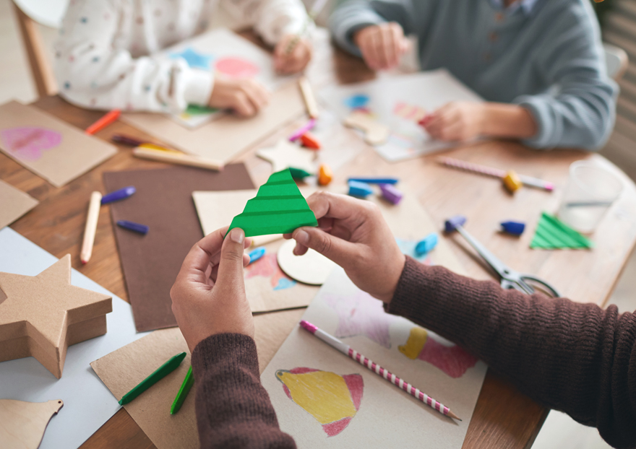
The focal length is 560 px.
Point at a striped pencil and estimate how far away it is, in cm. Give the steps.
Position in the image: (377, 369)
Opposite edges: (301, 321), (460, 419)
Span in pixels = √((460 − 301)² + (419 − 321)²) = 187 px
Actual span ≈ 16.3 cm
Distance from the camera = focal length × actual span ÷ span in pixels = 560 × 16.3 ÷ 187 = 48.8 cm
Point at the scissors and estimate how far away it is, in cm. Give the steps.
Position in the image: (499, 266)
Opposite edges: (446, 221), (559, 296)
Span in pixels = √((559 − 446)² + (296 − 221)²) = 136 px
Actual span ≈ 14.5 cm
Distance from the camera = focal length × actual span ÷ span in pixels = 560 × 14.5 ÷ 136 = 59.7 cm
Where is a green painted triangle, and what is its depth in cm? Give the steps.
Position in the image: (275, 208)
Opposite edges: (225, 234), (303, 196)
Span in pixels = √((303 − 225)² + (234 − 196)²) = 87 px
Actual span ≈ 7.2 cm
Distance from the camera = focal length × actual span ÷ span in pixels = 560 × 7.2 ÷ 87 = 46.3 cm
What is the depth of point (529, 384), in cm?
49.8
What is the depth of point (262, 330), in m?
0.506
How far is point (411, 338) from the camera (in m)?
0.528
